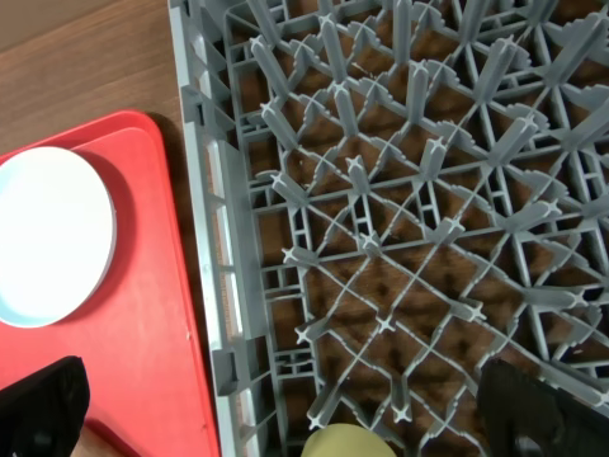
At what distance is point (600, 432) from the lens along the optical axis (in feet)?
0.211

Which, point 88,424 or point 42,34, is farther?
point 42,34

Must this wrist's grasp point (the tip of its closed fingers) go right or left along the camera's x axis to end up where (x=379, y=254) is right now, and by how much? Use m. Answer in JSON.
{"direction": "right", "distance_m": 0.066}

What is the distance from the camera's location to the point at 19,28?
467 millimetres

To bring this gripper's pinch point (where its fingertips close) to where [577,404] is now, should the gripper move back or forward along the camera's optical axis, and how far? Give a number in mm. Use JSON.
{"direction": "back", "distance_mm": 22}

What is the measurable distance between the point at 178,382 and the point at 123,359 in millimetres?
62

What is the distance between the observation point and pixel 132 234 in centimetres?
39.7

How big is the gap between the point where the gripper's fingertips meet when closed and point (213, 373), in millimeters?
186

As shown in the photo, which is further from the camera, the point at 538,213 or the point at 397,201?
the point at 397,201

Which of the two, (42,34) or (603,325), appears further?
(42,34)

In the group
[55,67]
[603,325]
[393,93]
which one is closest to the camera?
[603,325]

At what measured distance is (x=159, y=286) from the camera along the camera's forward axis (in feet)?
1.259

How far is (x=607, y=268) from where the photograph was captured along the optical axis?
301 mm

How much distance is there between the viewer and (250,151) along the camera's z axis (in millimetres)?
377

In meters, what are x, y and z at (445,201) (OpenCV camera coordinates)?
(0.112, -0.022, 0.334)

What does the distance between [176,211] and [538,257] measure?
0.306 metres

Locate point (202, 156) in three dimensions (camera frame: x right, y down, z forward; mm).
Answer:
(-73, -51, 291)

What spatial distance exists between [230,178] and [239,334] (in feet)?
0.409

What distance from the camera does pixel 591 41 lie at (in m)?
0.293

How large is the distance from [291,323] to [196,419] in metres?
0.123

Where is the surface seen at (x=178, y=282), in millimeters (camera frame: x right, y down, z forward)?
(-118, 50, 379)

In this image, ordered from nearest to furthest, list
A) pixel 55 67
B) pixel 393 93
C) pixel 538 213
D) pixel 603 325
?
1. pixel 538 213
2. pixel 603 325
3. pixel 393 93
4. pixel 55 67

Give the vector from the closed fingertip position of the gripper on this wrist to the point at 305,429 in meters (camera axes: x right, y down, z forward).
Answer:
(0.006, 0.130, 0.242)

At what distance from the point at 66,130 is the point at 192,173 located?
0.244 meters

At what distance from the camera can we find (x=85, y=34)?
17.52 inches

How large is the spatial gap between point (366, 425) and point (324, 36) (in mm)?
290

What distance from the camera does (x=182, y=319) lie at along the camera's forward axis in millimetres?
374
